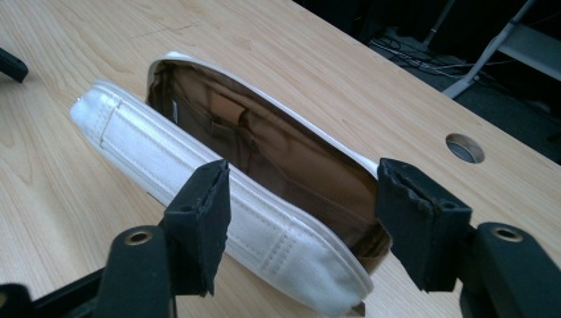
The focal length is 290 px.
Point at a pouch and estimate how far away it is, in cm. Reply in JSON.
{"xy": [308, 239], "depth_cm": 13.0}
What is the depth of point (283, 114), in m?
0.183
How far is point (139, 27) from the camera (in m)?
0.401
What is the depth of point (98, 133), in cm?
16.1
